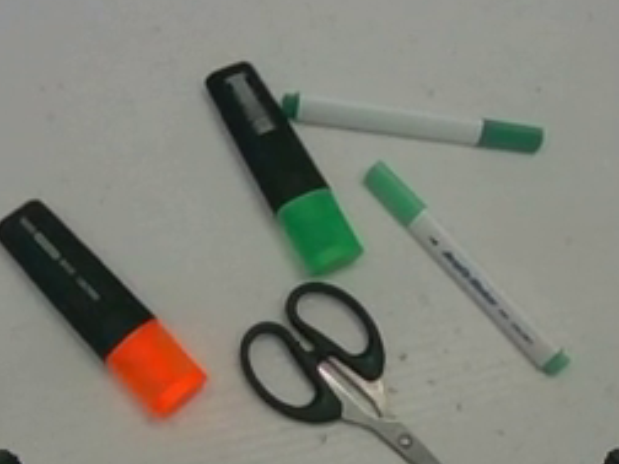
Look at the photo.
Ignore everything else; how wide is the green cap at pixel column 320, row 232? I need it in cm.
2.5cm
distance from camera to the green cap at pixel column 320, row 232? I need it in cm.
The depth is 40.3cm.
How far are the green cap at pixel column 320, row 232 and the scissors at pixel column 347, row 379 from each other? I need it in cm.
Straight line: 6.3cm.
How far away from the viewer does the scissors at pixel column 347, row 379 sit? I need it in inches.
15.7in from the camera.
